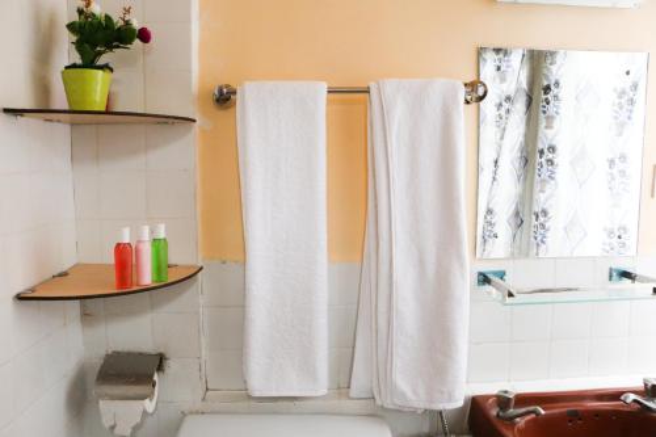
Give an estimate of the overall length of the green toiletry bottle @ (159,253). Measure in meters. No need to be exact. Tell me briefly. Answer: 0.1 m.
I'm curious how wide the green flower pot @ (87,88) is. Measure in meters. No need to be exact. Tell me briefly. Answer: My estimate is 0.1 m.
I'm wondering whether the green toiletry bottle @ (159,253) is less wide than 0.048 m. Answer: yes
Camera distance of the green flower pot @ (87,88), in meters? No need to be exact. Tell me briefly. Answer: The green flower pot @ (87,88) sits about 1.3 m away.
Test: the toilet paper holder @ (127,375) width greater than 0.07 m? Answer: yes
